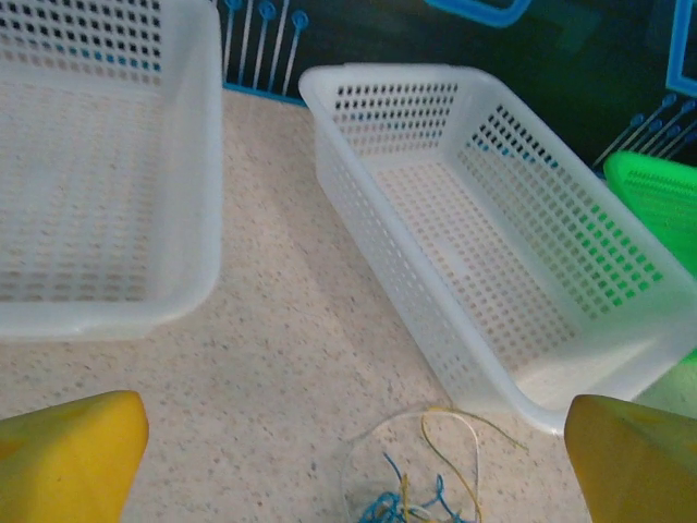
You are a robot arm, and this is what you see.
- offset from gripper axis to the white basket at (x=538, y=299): right by 0.194 m / down by 0.166 m
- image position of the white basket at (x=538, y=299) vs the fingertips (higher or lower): higher
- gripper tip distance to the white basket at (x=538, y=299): 0.405 m
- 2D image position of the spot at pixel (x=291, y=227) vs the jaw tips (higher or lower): higher
